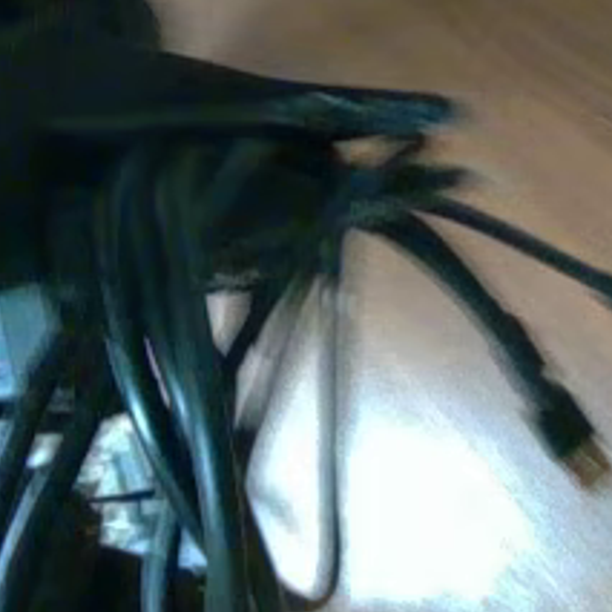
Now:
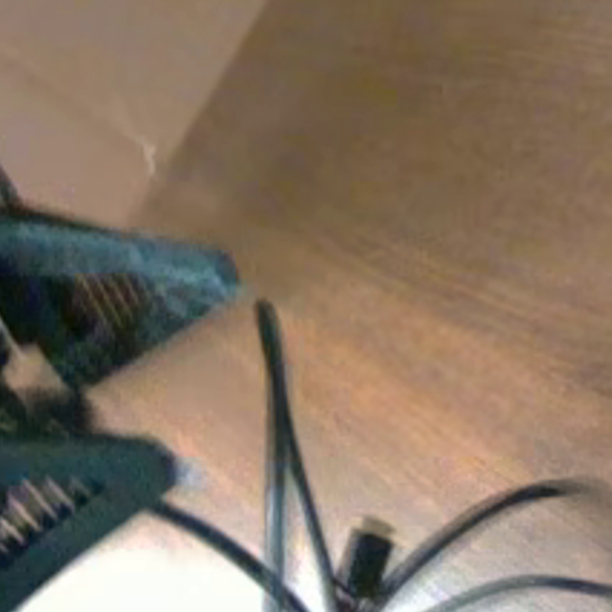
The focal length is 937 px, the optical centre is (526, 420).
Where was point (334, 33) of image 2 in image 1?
out of view
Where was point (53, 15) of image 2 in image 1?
out of view
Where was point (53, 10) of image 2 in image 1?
out of view
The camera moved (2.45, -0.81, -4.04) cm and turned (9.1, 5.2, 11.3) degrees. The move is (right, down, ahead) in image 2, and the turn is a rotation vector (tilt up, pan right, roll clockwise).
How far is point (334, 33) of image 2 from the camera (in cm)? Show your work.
Same point in image 1: out of view, so can't triangulate
Depth by eye ≈ 82.1 cm
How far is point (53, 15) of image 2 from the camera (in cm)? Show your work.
Same point in image 1: out of view, so can't triangulate
Depth by eye ≈ 83.4 cm
